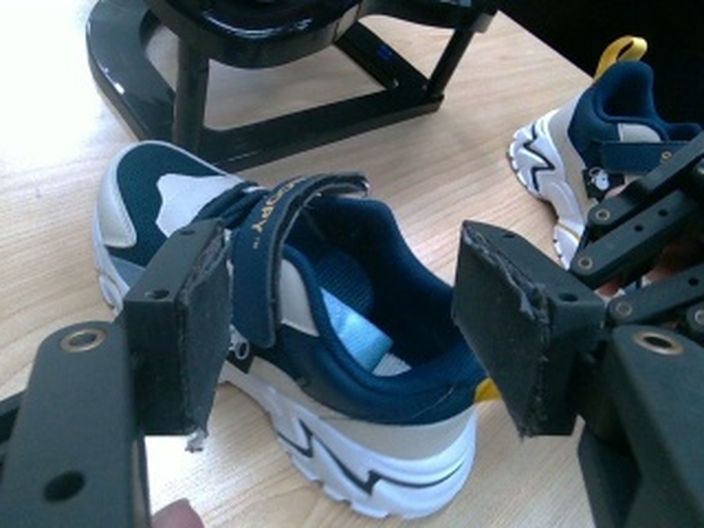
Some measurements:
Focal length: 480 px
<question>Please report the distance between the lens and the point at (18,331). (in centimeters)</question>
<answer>The depth of the point at (18,331) is 20.3 cm.</answer>
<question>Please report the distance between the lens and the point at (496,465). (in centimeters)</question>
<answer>The depth of the point at (496,465) is 24.7 cm.</answer>
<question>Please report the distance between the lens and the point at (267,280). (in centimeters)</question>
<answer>The depth of the point at (267,280) is 16.0 cm.</answer>
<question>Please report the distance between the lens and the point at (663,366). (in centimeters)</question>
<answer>The depth of the point at (663,366) is 7.0 cm.</answer>
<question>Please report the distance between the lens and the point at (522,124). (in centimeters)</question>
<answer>The depth of the point at (522,124) is 47.8 cm.</answer>
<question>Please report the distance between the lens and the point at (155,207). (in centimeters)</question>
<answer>The depth of the point at (155,207) is 21.9 cm.</answer>
